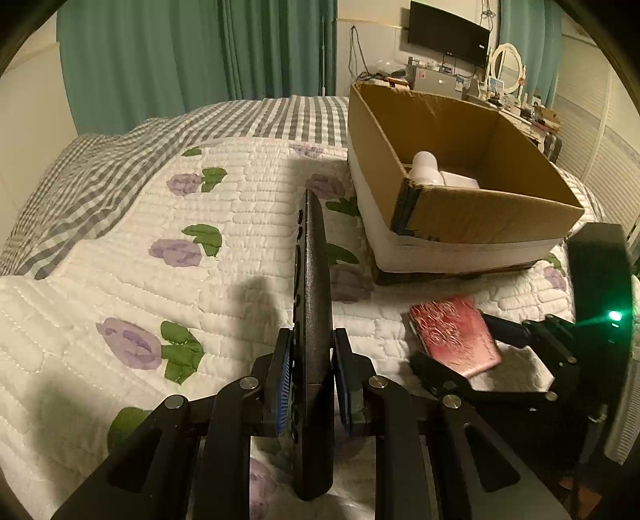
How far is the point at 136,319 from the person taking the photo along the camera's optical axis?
12.6 cm

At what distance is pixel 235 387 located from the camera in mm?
74

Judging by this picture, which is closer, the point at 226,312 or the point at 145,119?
the point at 226,312

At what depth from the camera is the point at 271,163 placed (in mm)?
263

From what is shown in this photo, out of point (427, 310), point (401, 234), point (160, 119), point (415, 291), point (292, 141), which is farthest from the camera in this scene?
point (160, 119)

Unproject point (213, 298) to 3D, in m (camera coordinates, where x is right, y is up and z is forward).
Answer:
(-0.068, -0.017, 0.163)

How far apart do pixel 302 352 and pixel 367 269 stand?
4.81 inches

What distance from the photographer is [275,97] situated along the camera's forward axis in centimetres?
169.3

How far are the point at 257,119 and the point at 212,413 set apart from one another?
40.9 cm

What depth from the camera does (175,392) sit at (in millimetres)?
109

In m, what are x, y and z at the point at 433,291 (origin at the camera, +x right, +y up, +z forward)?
(0.107, -0.015, 0.194)

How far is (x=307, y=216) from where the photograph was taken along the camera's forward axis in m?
0.13

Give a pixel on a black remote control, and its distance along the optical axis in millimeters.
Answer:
(314, 280), 111 millimeters

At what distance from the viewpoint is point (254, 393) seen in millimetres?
73

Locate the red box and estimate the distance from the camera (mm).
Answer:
[454,334], 154 mm

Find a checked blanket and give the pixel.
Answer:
(100,168)

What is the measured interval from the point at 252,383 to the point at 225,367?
2.71 inches

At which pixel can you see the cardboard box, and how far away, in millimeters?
(480, 216), 120 millimeters

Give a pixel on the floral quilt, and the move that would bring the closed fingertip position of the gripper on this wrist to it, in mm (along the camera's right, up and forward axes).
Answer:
[160,248], offset (-124, 56, 47)

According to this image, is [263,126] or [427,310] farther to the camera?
[263,126]

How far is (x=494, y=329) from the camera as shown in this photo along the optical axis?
0.15 meters

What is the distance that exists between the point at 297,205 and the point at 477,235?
0.532 feet
